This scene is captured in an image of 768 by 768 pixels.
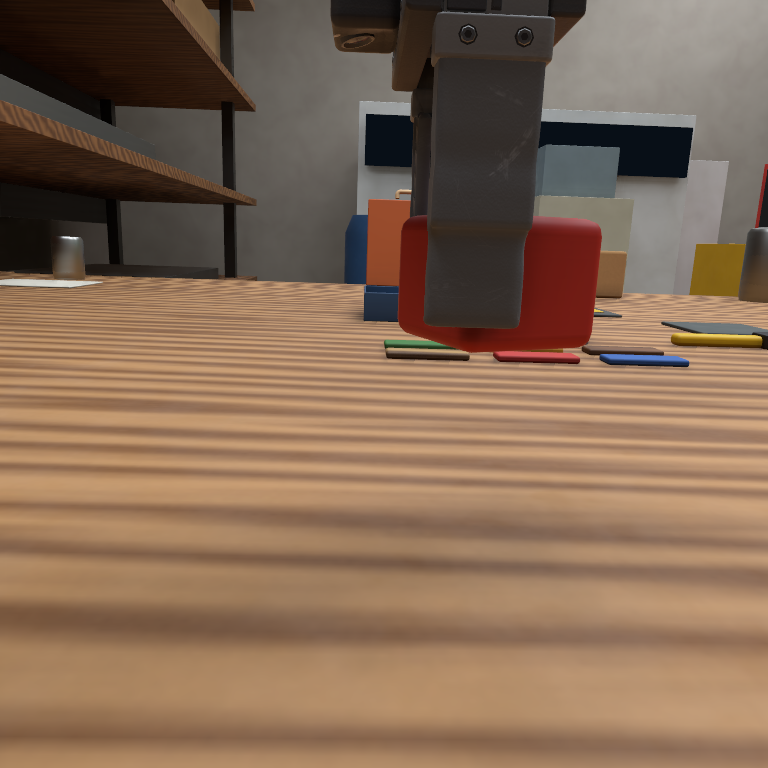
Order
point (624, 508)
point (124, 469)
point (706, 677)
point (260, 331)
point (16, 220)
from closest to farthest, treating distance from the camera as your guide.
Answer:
point (706, 677), point (624, 508), point (124, 469), point (260, 331), point (16, 220)

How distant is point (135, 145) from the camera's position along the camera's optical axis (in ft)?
9.13

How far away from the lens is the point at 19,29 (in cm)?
307.6

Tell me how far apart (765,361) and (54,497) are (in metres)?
0.76

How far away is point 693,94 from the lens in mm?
5983

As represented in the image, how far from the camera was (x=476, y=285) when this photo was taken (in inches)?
7.34

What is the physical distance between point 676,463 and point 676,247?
511.2 cm

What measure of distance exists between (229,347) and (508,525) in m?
0.50

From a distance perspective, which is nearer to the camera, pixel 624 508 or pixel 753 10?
pixel 624 508

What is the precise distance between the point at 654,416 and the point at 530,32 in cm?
37.2

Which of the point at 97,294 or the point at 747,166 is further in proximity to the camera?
the point at 747,166

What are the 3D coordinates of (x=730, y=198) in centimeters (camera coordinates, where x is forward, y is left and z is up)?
(620.3, -339.4, 181.7)

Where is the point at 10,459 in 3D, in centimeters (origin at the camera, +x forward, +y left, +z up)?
(34.2, 20.2, -4.1)

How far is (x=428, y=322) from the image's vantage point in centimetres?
19.0

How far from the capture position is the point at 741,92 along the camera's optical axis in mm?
5992

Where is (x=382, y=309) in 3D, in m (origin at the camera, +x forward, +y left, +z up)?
(0.988, 0.002, 0.116)

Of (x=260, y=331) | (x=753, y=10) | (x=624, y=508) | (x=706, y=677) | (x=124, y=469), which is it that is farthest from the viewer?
(x=753, y=10)

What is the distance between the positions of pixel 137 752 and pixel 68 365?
50.5 cm

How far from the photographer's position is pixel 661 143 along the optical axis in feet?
15.28

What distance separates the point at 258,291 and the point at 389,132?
3515 millimetres

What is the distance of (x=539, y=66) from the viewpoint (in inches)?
6.72

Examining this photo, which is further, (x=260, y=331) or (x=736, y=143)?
(x=736, y=143)

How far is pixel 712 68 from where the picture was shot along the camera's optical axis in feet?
19.48
